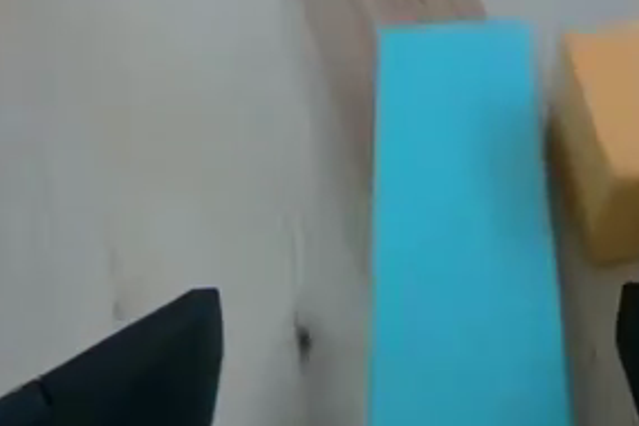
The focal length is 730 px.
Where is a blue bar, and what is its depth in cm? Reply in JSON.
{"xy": [462, 276], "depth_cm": 11.5}
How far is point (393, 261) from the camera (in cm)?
11.8
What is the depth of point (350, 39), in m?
0.163
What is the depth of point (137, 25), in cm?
17.4
